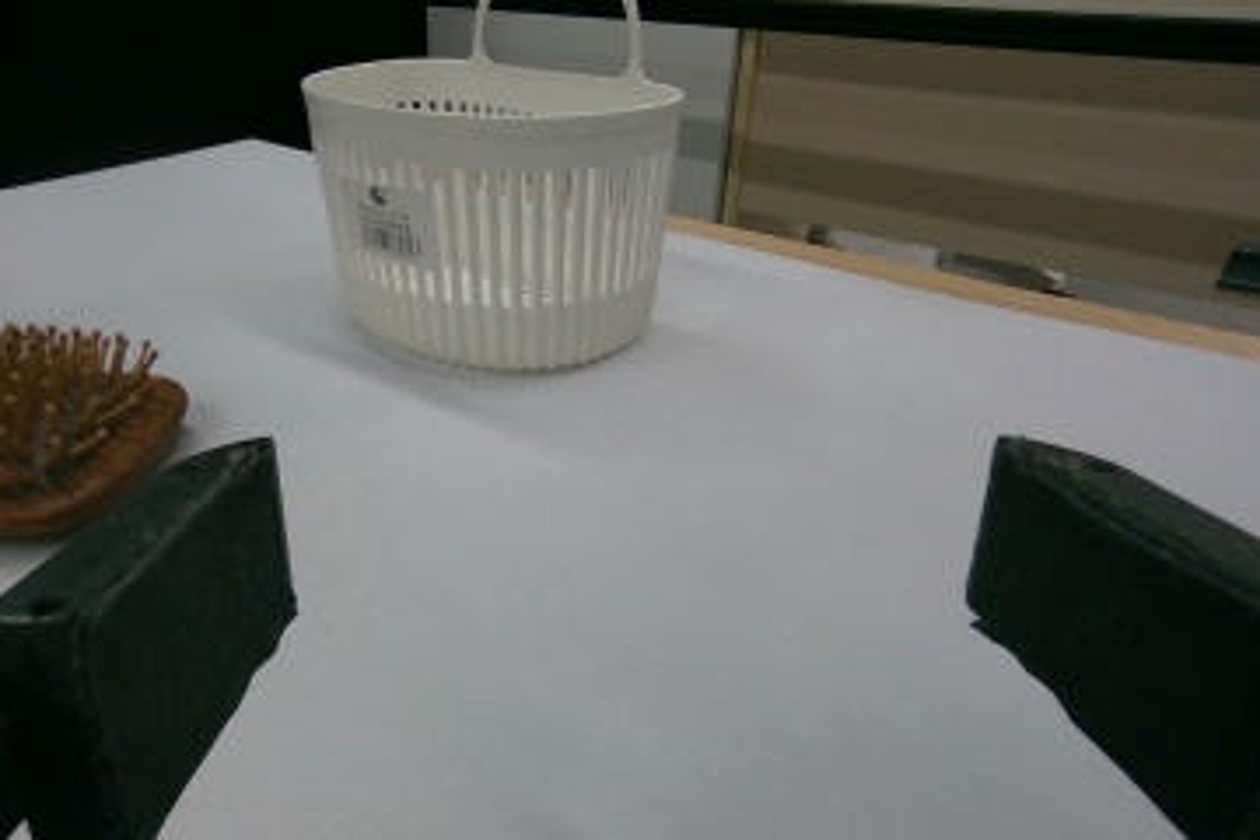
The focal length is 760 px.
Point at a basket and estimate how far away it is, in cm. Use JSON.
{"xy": [495, 166], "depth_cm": 26.0}
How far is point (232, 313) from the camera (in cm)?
35.7
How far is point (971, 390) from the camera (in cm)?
30.6
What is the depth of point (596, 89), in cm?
33.7
